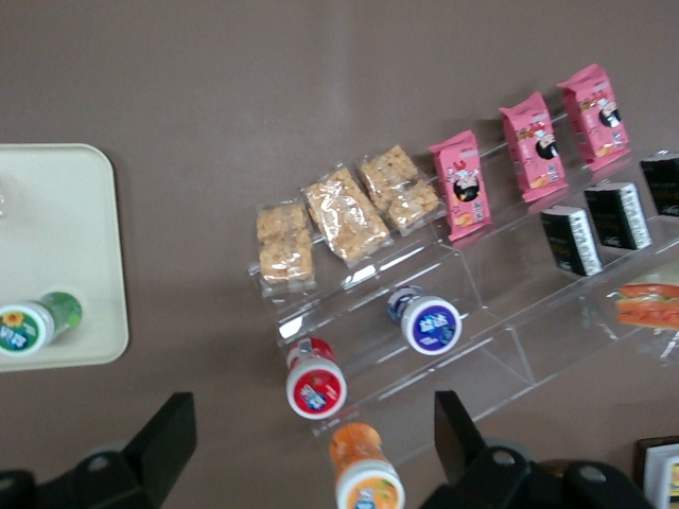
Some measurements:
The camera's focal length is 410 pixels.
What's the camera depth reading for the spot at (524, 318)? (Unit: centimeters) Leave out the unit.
59.1
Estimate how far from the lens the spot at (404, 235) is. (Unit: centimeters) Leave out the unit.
49.9
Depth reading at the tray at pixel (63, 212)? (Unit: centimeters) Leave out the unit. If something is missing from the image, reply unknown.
48.8
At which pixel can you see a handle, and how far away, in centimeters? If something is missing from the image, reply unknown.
unknown
